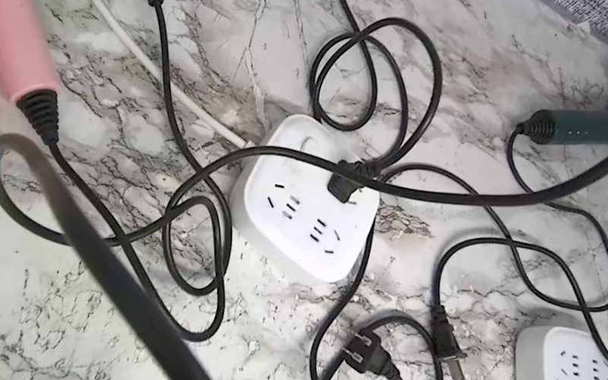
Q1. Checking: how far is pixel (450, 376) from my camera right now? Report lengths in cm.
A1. 43.3 cm

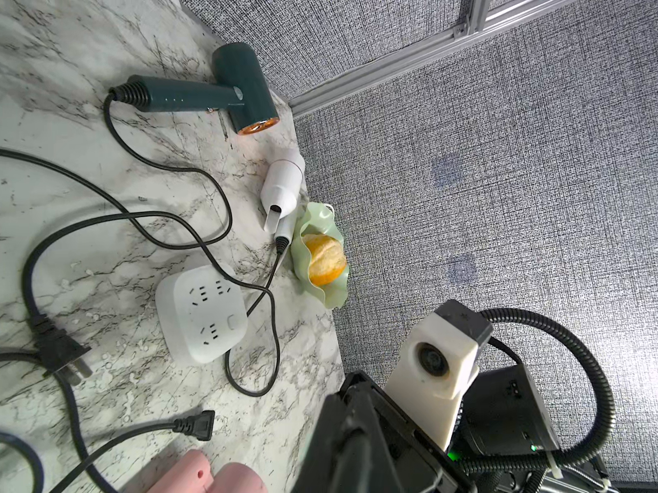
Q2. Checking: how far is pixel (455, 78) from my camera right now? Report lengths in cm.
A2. 65.2 cm

